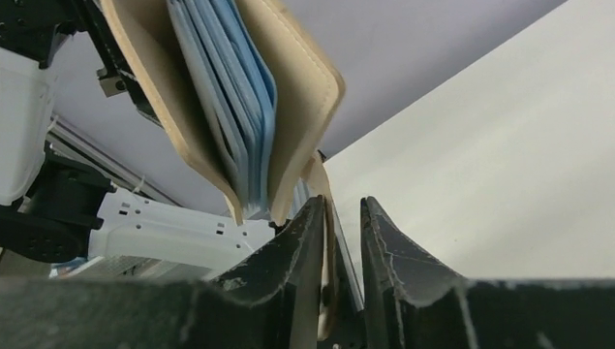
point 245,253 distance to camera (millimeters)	490
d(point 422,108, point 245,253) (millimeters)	421
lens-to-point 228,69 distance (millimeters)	122
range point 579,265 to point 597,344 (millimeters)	496
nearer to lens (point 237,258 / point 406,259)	point 406,259
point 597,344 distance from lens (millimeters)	30
